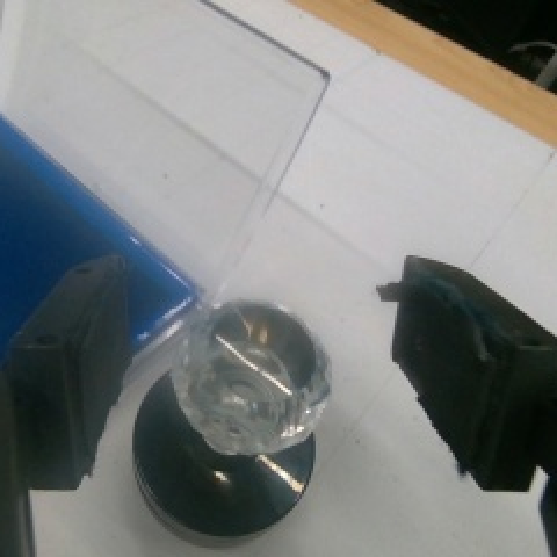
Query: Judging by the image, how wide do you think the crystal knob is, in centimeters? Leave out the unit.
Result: 3
